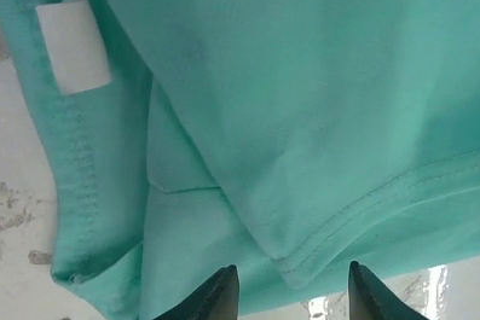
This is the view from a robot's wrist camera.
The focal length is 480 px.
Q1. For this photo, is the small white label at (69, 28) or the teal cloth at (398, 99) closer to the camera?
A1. small white label

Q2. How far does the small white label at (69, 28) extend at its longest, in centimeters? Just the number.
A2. 2.5

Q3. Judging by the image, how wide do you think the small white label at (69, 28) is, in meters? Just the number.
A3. 0.015

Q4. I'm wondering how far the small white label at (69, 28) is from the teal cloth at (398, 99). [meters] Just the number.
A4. 0.108

